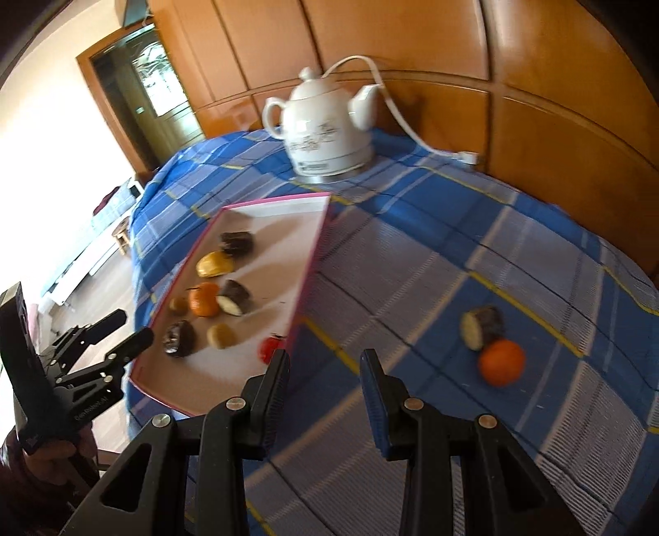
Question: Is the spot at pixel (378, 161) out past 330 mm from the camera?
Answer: yes

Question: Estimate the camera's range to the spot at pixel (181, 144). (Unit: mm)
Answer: Somewhere near 3302 mm.

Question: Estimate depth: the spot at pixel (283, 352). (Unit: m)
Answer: Looks like 0.11 m.

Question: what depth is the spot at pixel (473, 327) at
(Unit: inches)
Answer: Its depth is about 7 in.

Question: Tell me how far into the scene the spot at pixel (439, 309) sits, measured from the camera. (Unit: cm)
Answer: It's roughly 23 cm from the lens.

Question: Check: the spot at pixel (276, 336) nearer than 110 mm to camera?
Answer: no

